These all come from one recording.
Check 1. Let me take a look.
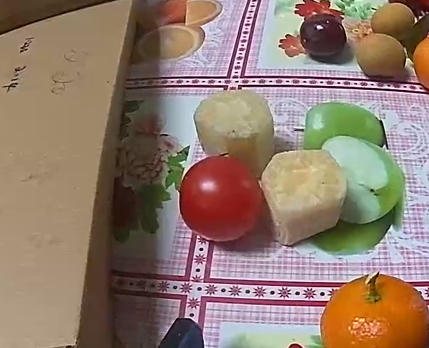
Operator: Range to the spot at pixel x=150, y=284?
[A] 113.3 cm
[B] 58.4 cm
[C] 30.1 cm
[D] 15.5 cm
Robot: D
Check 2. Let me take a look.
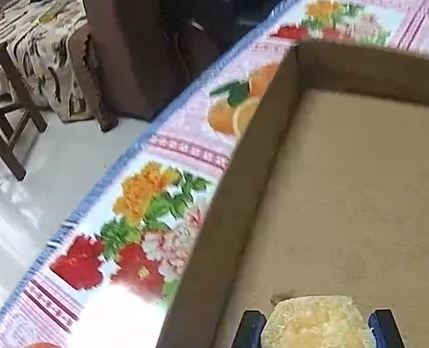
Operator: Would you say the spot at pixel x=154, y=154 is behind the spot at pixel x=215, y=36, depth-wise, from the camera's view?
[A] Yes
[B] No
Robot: B
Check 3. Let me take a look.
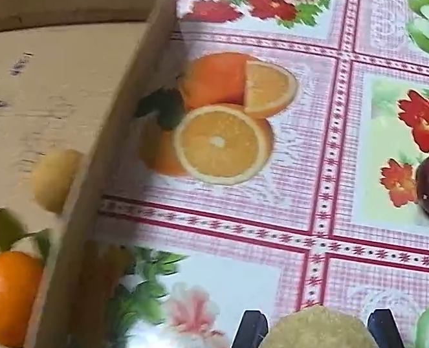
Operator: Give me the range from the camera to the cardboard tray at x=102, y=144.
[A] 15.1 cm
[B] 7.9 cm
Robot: A
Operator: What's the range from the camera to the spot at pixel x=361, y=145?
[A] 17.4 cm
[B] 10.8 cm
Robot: A
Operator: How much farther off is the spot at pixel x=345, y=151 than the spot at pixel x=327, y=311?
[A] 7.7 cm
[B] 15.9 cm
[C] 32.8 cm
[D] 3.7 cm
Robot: A
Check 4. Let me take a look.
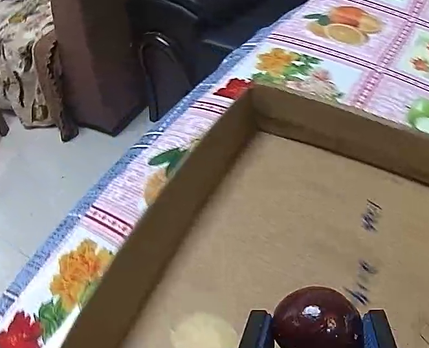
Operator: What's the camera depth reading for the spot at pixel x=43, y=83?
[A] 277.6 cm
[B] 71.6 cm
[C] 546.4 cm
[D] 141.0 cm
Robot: D
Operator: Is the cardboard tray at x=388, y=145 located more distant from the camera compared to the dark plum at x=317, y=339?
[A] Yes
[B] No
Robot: A
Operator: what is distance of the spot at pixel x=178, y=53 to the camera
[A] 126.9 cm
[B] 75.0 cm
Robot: A
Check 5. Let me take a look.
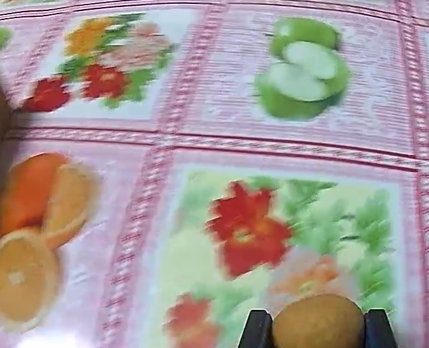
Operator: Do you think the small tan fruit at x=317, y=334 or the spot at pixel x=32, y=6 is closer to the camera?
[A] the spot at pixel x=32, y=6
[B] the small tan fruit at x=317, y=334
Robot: B
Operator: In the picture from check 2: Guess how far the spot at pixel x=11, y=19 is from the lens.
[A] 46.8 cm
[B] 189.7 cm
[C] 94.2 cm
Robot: B
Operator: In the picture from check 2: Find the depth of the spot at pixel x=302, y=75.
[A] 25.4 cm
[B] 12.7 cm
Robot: A
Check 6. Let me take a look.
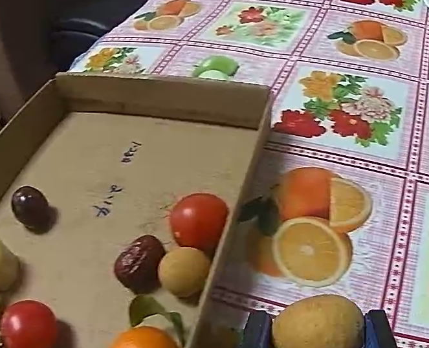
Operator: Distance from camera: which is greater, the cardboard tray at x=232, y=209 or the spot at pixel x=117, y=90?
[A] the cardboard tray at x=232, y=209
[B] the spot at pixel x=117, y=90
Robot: B
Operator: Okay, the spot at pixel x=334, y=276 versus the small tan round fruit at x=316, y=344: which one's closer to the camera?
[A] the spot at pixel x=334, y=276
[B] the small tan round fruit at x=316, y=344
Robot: B
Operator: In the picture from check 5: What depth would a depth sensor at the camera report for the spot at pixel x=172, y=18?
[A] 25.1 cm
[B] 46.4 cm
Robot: A
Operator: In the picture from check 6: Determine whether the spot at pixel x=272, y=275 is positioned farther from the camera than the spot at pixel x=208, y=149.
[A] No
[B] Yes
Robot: A
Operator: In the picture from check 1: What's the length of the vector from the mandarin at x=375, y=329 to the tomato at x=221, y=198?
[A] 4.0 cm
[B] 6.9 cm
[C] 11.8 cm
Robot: B
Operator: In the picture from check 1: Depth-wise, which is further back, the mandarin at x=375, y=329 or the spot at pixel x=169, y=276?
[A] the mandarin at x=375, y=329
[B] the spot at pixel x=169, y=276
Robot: B
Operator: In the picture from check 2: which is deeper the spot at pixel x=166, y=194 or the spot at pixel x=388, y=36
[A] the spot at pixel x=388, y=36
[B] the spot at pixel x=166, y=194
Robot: A
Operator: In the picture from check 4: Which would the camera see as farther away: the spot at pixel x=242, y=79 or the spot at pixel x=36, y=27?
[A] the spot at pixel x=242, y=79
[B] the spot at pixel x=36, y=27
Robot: B
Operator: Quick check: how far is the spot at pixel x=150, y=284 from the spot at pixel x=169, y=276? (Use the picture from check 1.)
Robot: 0.8 cm
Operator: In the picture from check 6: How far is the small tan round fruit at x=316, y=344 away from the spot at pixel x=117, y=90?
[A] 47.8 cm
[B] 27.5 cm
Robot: B
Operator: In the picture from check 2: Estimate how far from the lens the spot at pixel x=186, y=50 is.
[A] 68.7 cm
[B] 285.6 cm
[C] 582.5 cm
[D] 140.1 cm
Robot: D
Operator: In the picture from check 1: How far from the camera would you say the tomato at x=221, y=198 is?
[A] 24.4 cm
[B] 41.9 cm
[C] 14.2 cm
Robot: C
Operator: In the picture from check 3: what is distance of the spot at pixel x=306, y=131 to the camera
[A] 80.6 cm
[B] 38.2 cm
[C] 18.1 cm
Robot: C
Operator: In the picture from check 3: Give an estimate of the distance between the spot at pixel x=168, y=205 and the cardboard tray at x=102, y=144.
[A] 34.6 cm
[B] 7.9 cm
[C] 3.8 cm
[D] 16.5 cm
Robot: C
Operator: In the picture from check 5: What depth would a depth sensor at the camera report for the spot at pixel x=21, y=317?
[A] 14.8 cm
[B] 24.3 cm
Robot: A
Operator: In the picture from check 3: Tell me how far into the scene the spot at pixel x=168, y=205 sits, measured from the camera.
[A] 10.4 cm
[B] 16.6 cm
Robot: B
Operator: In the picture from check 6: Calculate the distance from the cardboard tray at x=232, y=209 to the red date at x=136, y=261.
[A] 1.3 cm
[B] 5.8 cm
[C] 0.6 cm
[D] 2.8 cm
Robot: B
